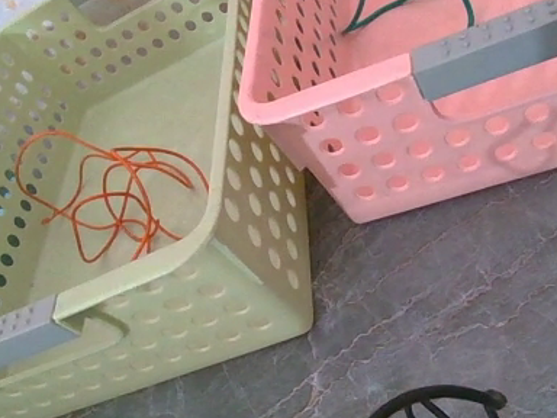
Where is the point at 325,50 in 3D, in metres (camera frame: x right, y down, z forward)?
(0.025, -0.083, 0.301)

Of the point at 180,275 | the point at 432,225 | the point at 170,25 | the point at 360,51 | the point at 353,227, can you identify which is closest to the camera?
the point at 180,275

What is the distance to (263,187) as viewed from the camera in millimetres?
231

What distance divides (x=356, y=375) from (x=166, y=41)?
30.9 cm

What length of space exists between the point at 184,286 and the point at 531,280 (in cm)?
12.4

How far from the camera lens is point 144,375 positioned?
0.253 meters

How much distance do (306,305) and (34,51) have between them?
0.320 metres

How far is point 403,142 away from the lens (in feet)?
0.683

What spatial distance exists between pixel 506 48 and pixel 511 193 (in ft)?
0.267

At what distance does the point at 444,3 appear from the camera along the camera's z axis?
31.5 centimetres

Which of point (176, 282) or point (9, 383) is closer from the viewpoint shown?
point (176, 282)

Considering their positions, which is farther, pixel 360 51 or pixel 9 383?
pixel 360 51

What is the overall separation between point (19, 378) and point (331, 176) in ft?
0.501

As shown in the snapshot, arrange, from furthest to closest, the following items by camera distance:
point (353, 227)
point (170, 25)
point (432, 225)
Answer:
1. point (170, 25)
2. point (353, 227)
3. point (432, 225)

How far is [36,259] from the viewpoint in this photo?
1.237ft

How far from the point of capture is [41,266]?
1.222ft

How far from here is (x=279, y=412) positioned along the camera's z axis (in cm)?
22.2

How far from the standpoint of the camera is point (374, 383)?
0.207m

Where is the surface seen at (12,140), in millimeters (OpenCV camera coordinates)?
(-176, -45, 404)

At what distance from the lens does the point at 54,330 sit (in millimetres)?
195

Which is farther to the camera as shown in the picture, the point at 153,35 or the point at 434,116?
the point at 153,35

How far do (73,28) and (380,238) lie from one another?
0.299 metres

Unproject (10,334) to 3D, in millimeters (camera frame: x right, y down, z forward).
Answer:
(-89, 42, 199)
